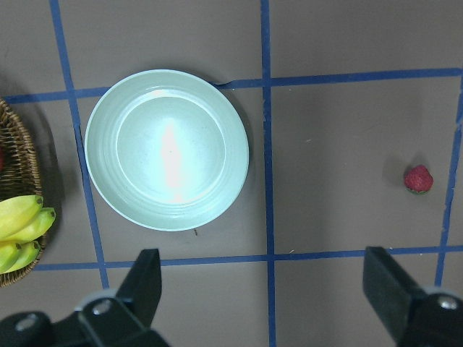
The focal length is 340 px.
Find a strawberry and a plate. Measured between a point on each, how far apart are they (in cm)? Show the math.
Strawberry: pixel (418, 180), depth ~ 41.4 cm
Plate: pixel (168, 151), depth ~ 42.3 cm
Gap across the image ~ 31.1 cm
Depth gap = 42.3 - 41.4 = 0.9 cm
Straight-line distance = sqrt(gap across the image**2 + depth gap**2) = sqrt(31.1**2 + 0.9**2) = 31.1 cm
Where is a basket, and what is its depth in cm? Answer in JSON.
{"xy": [19, 175], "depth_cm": 43.0}
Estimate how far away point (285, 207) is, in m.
0.449
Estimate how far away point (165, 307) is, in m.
0.495
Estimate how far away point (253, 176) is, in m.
0.437
